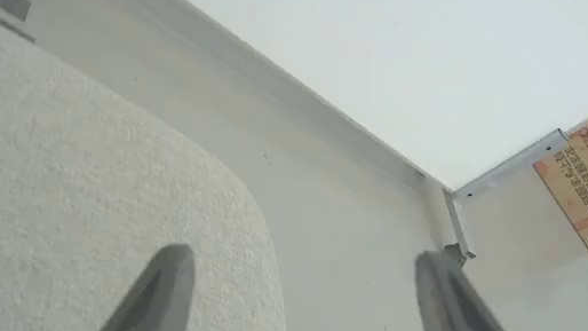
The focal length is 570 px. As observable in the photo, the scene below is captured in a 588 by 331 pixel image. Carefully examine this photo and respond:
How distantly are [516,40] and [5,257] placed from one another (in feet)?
2.909

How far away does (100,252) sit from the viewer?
25.2 centimetres

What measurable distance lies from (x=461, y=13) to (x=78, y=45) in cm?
56.7

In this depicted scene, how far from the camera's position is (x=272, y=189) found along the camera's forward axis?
908 millimetres

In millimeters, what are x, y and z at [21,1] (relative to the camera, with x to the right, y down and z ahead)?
(-355, -211, 732)

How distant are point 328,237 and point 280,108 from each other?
0.859 ft

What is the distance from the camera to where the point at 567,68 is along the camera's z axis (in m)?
0.971

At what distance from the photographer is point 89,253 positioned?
0.248 meters

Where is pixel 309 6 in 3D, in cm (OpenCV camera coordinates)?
(2.1, -23.7, 86.6)

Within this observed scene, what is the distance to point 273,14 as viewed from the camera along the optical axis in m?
0.870

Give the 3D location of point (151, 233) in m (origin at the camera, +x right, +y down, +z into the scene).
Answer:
(-0.073, 0.035, 0.282)

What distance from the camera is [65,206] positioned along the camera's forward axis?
25.4 centimetres

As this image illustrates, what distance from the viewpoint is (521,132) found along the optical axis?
1.064 meters

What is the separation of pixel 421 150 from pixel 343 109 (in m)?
0.189

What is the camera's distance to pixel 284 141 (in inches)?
39.74

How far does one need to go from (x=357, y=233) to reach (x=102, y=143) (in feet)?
2.515

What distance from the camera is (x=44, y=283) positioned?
22.4 cm

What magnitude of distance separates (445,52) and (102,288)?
2.642 ft
